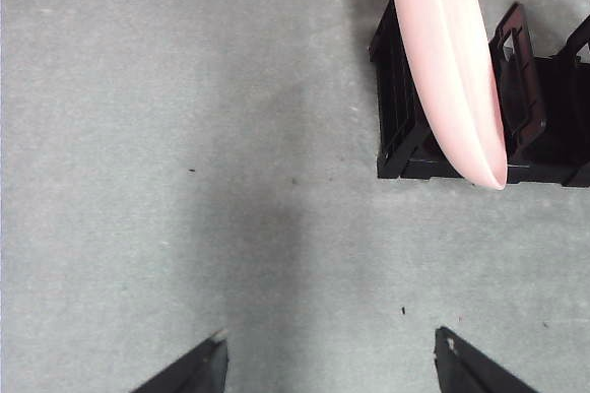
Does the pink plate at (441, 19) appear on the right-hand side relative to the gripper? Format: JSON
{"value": true}

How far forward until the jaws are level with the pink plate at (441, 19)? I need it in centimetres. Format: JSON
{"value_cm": 14.2}

